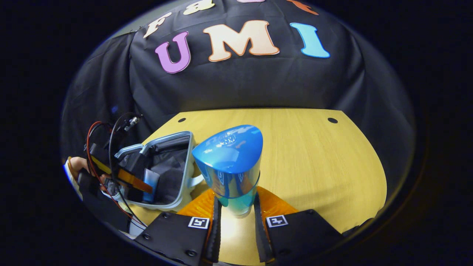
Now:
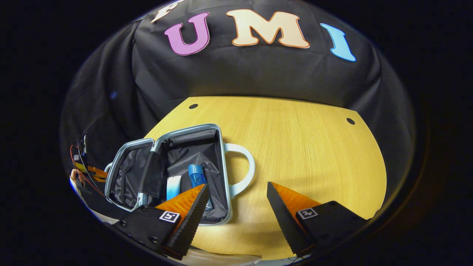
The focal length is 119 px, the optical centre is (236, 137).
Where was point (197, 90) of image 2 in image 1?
[186, 106]
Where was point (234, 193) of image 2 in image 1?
[192, 185]
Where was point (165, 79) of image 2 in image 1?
[159, 95]
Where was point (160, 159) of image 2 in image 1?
[146, 160]
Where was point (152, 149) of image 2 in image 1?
[140, 152]
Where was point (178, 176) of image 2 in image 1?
[156, 174]
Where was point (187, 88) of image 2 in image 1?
[178, 104]
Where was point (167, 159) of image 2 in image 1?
[153, 161]
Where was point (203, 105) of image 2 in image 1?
[190, 118]
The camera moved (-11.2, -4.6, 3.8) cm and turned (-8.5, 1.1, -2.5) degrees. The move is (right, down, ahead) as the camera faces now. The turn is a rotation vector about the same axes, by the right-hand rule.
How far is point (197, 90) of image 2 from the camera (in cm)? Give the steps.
In image 1: (186, 106)
Lens distortion: too large to triangulate
Depth ≈ 67.4 cm
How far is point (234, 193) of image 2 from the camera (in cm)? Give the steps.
In image 1: (192, 185)
Lens distortion: too large to triangulate
Depth ≈ 23.1 cm
